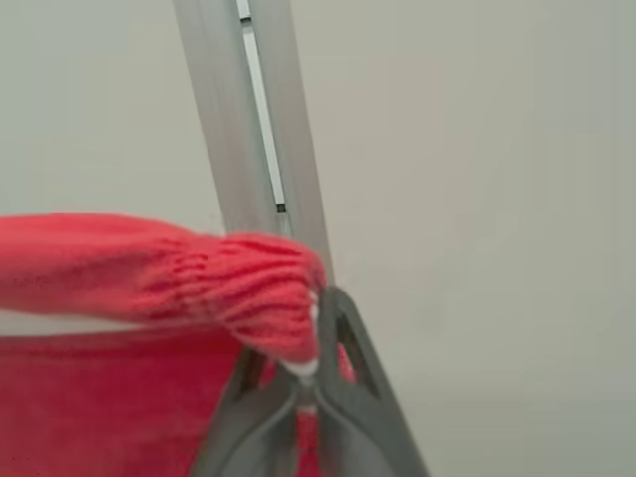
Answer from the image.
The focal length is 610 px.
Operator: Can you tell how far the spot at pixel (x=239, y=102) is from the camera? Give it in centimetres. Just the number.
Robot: 41.8
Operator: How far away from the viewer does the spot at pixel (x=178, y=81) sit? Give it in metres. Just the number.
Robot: 0.424
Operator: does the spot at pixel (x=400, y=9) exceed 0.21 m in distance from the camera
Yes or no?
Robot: yes
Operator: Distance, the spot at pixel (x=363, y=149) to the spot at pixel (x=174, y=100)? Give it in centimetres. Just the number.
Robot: 14.0
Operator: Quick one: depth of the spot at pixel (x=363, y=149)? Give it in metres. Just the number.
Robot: 0.410
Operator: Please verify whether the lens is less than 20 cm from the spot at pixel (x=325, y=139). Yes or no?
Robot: no
